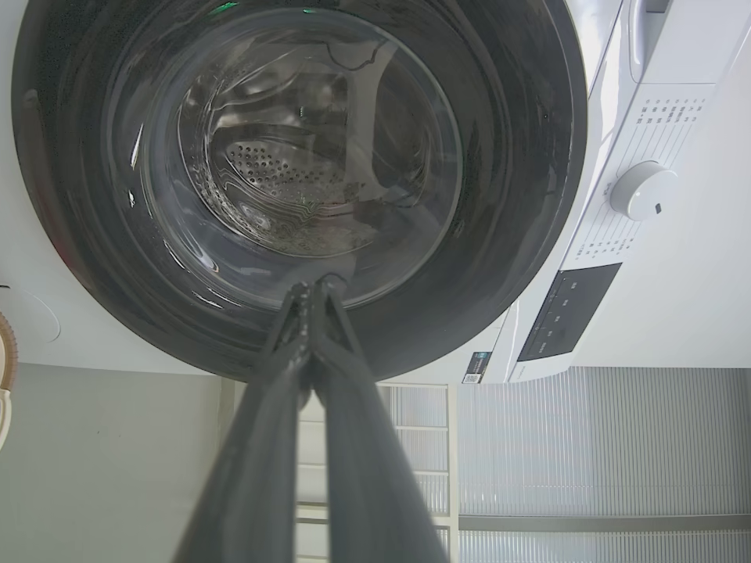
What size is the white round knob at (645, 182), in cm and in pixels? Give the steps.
True span ≈ 5.8 cm
Edges: (628, 216), (657, 162)
Span in pixels = √((657 - 628)² + (216 - 162)²) = 61 px
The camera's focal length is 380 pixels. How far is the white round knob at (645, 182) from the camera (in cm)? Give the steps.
Depth = focal length · true span / span in pixels = 380 · 5.8 / 61 = 36.1 cm
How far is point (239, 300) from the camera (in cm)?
45.9
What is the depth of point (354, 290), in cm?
45.9
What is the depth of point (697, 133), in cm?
36.2
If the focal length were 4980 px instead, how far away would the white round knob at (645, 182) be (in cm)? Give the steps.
Depth = focal length · true span / span in pixels = 4980 · 5.8 / 61 = 473.5 cm
